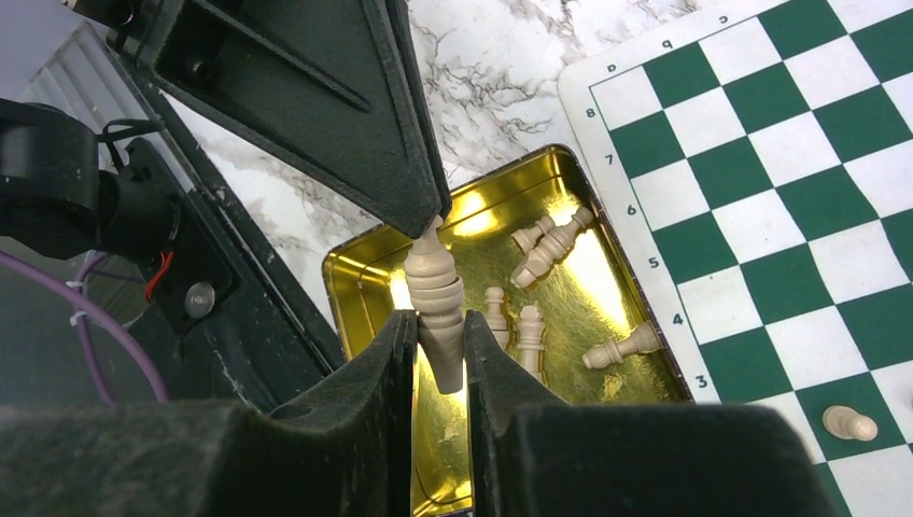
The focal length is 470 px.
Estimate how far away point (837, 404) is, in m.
0.24
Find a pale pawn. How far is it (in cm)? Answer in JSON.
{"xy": [432, 279], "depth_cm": 13.9}
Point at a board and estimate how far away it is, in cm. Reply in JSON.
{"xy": [740, 113], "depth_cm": 28.9}
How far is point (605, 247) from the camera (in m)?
0.29
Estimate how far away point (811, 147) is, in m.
0.27
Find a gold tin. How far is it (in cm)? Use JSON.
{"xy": [588, 298], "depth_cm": 29.1}
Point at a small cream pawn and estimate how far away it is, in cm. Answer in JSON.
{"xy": [851, 425], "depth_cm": 22.4}
